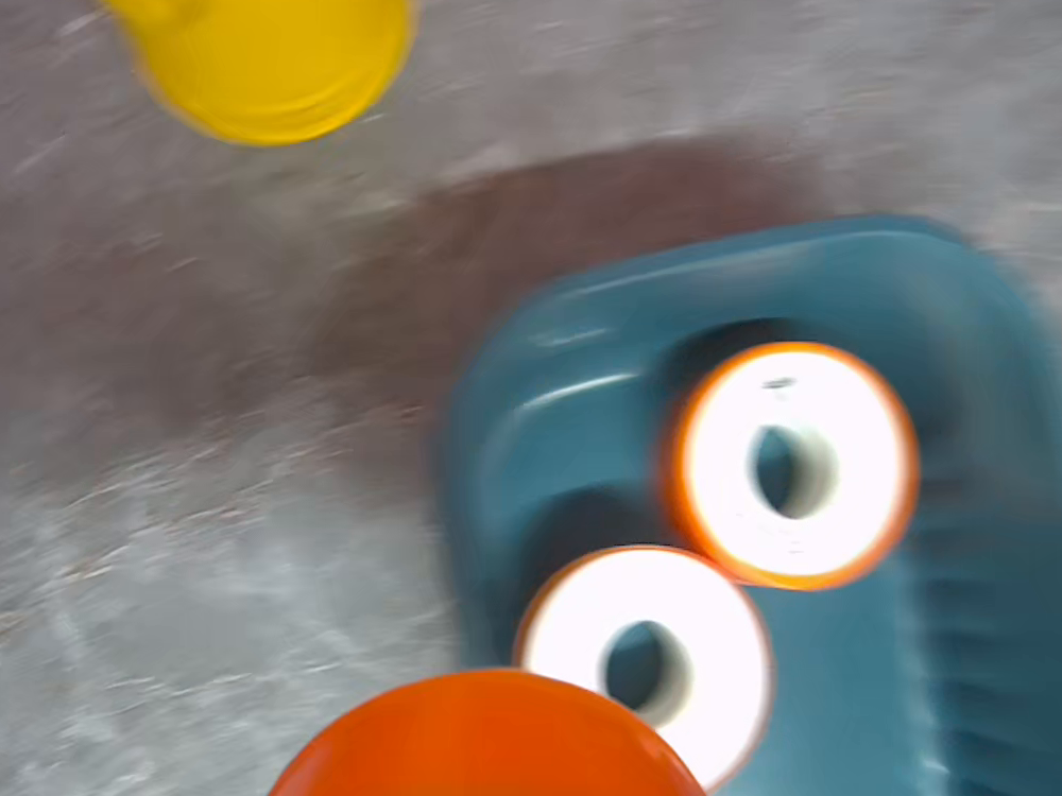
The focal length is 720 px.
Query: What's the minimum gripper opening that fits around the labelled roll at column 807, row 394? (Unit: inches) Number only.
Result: 3.0
